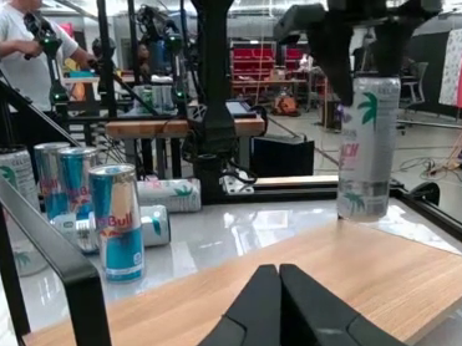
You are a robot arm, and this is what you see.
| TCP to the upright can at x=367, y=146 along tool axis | 339 mm. |
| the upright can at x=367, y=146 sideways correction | Right by 127 mm. |
